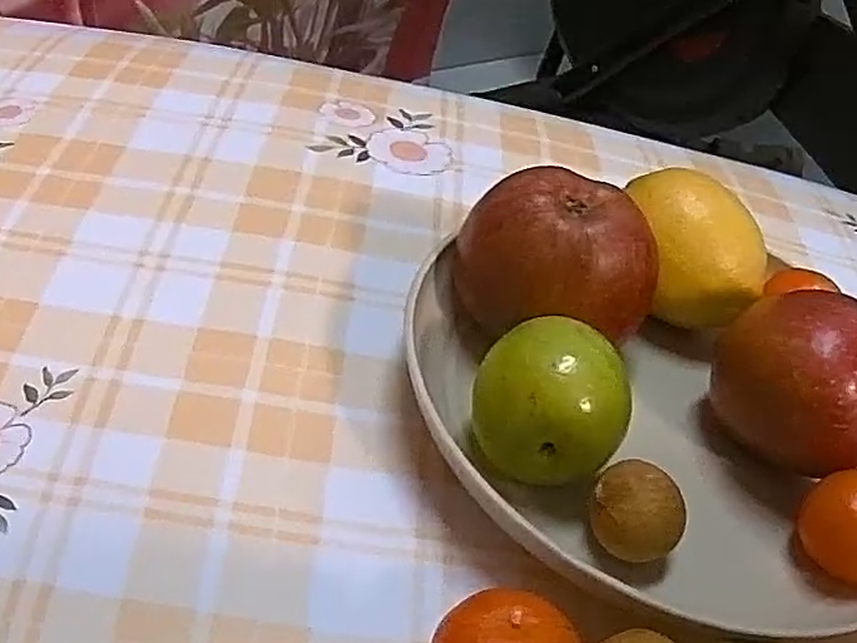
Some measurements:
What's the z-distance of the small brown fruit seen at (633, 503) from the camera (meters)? 0.253
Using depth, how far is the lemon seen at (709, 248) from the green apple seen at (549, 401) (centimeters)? 10.4
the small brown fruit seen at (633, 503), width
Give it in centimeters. 2.7
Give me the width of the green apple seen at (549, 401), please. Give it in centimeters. 4.4
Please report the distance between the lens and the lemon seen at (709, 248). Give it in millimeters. 316
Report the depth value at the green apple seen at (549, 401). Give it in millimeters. 251
